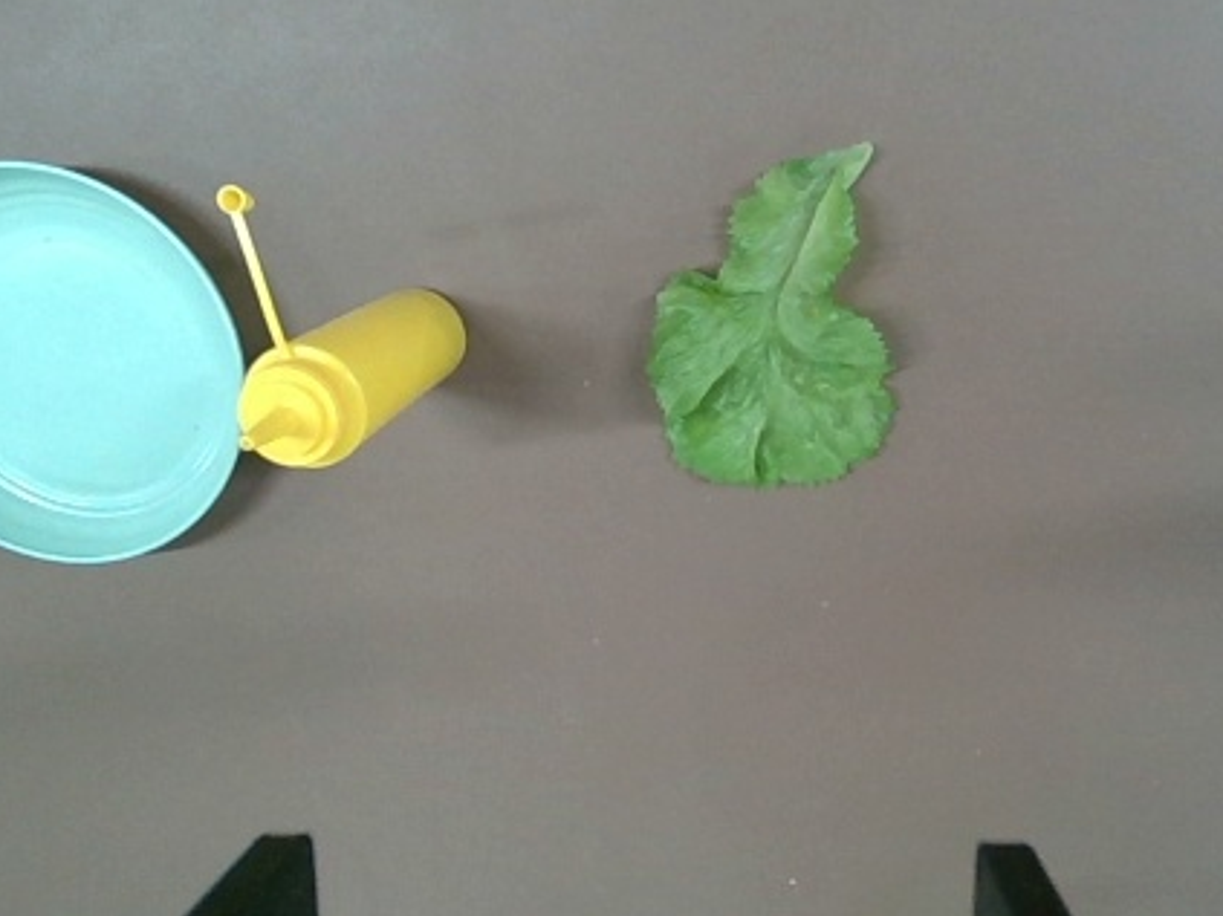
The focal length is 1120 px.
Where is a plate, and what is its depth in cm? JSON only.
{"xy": [44, 348], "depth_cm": 55.3}
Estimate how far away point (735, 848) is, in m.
0.622
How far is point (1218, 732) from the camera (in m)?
0.582
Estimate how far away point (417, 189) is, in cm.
52.6
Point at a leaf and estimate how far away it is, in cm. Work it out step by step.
Pixel: (764, 368)
Opposite edges: (754, 193), (780, 483)
Span in pixels = √((780 - 754)² + (483 - 193)²) = 291 px
Physical span ≈ 14.0 cm
Distance from the camera = focal length × physical span / span in pixels = 1120 × 14.0 / 291 = 53.9 cm
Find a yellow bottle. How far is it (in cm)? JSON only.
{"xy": [328, 385], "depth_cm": 40.5}
